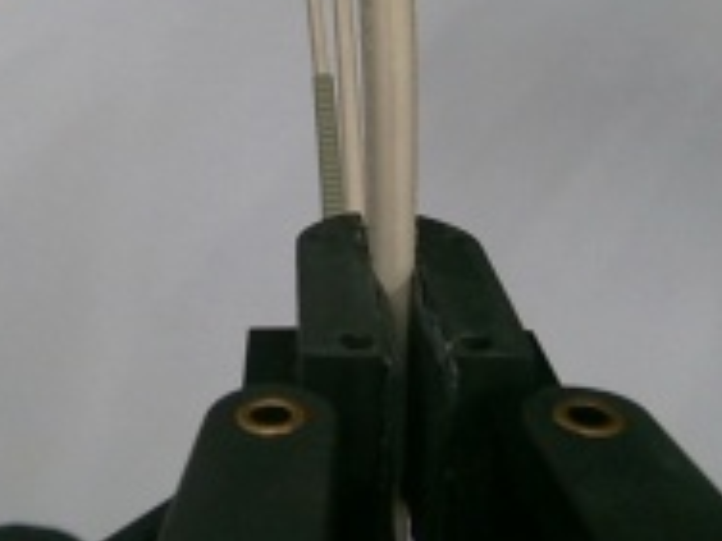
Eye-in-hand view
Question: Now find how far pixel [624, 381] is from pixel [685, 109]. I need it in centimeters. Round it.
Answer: around 18 centimetres

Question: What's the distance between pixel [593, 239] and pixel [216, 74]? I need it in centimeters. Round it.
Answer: around 21 centimetres

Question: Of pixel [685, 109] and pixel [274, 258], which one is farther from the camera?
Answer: pixel [685, 109]

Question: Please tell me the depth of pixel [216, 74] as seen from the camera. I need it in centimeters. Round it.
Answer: around 45 centimetres

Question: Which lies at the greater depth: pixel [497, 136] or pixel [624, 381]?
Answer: pixel [497, 136]

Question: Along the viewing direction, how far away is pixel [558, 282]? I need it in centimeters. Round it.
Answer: around 39 centimetres

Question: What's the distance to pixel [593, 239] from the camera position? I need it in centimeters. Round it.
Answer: around 41 centimetres

